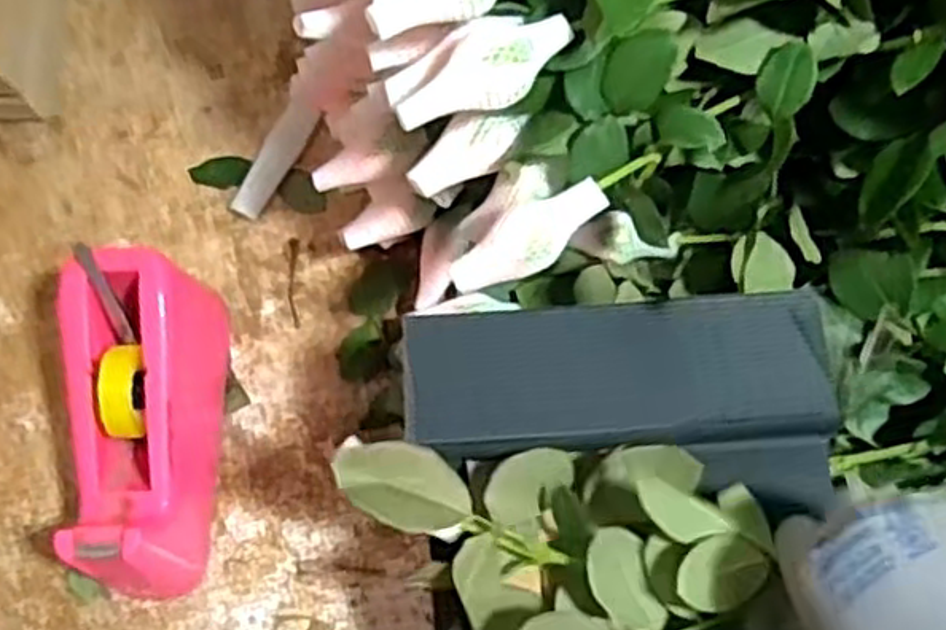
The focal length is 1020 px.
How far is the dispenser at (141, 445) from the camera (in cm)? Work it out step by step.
Opposite edges: (143, 246), (139, 600)
Real size ≈ 21.6 cm
Size in the image = √((143 − 139)² + (600 − 246)²) = 354 px
Depth = focal length × real size ÷ size in the image = 1020 × 21.6 ÷ 354 = 62.2 cm
